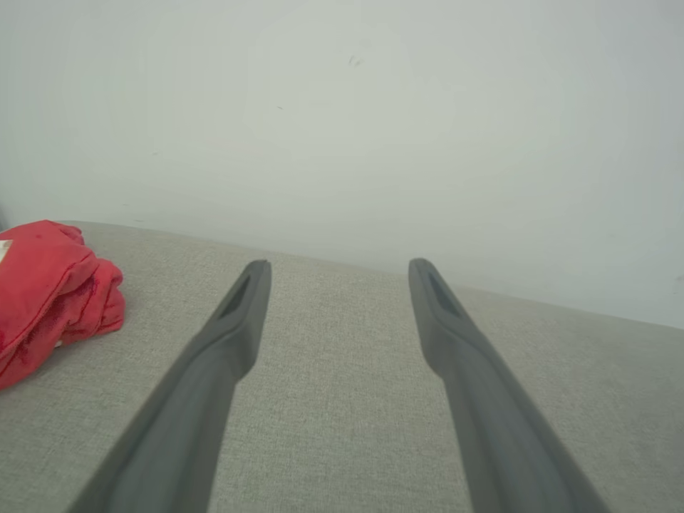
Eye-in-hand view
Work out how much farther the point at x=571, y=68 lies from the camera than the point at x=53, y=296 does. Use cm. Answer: The point at x=571, y=68 is 27.9 centimetres farther back.
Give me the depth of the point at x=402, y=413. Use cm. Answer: That's 27.7 centimetres.
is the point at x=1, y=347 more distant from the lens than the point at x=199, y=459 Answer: Yes.
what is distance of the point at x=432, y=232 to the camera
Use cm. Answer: Close to 66.3 centimetres.
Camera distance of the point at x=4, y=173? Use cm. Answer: Roughly 65.4 centimetres from the viewpoint.
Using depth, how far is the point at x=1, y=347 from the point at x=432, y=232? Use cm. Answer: Looks like 60.0 centimetres.
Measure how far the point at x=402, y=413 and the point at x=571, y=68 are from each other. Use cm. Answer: ~58.4 centimetres
